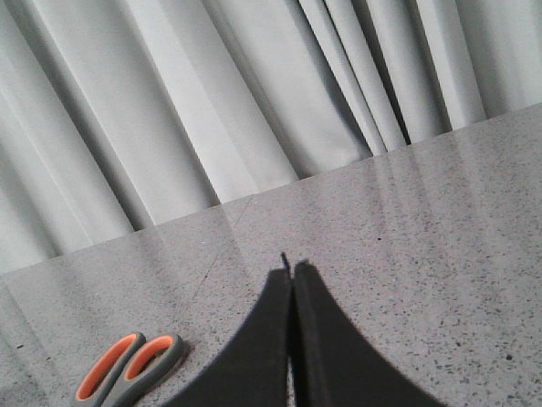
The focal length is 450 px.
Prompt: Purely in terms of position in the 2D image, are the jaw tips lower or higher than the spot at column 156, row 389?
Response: The jaw tips are higher in the 2D image.

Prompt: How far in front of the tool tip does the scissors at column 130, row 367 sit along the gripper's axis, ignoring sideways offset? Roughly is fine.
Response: That'd be 6 inches.

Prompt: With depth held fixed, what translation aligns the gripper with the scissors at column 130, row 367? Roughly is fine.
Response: The move is 5 inches to the left and 7 inches down.

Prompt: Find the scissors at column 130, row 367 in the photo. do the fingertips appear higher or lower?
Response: The fingertips are higher in the photo.

